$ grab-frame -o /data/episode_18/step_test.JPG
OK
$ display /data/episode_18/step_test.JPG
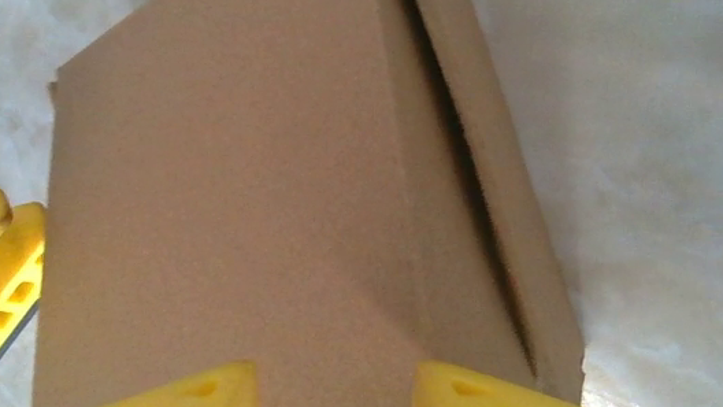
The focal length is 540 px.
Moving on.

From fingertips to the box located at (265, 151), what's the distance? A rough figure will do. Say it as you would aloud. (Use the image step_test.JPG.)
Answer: Sixty-one millimetres
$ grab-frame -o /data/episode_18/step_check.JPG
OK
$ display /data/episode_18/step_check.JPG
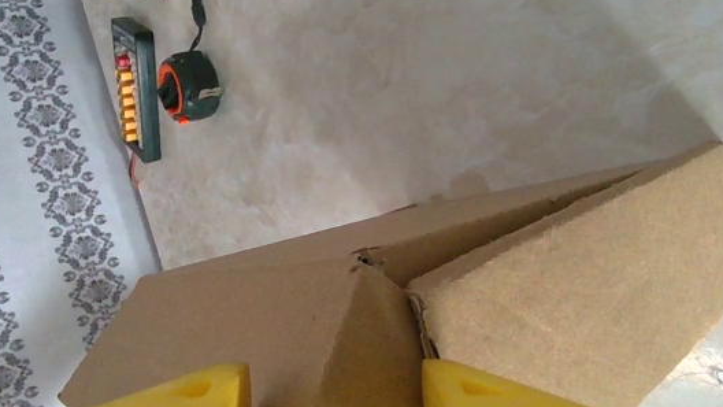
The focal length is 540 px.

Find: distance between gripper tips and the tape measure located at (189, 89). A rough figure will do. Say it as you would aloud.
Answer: Three hundred sixty-eight millimetres
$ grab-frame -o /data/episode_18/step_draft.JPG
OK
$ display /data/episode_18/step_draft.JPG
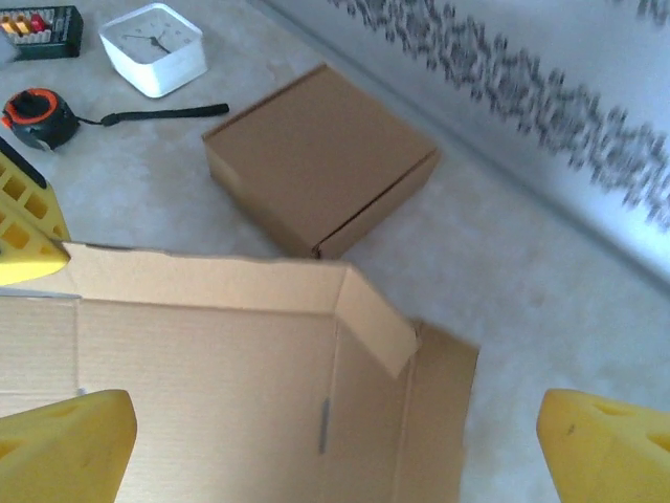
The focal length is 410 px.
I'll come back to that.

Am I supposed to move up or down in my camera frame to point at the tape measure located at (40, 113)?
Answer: Up
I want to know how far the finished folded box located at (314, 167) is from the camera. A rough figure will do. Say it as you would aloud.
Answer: Three hundred fifty-four millimetres
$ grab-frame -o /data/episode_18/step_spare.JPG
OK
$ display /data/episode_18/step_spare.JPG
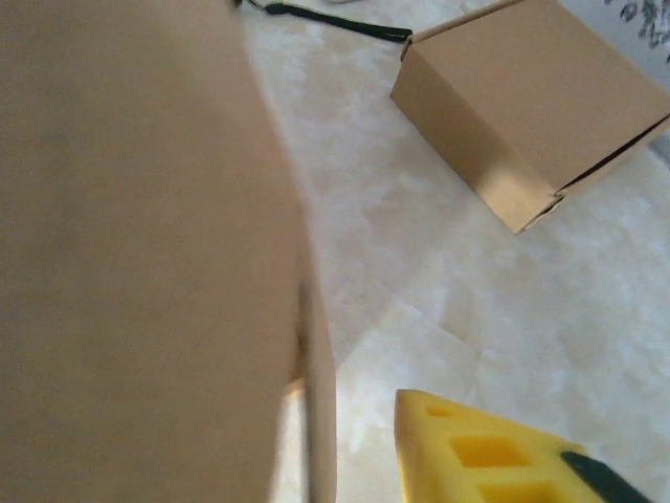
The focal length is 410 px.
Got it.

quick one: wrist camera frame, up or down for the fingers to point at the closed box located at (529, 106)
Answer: Up
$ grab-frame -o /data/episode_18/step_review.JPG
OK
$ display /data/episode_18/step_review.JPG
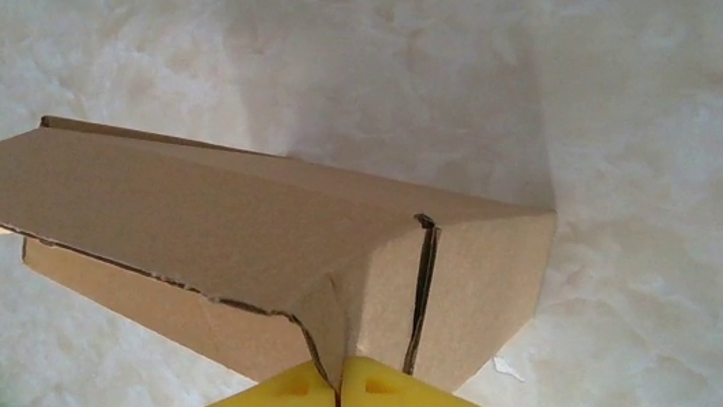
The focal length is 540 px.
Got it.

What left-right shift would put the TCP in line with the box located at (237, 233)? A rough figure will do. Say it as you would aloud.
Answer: Left by nineteen millimetres
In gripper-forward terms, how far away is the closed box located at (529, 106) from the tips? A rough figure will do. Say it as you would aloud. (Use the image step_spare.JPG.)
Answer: Two hundred twenty-five millimetres
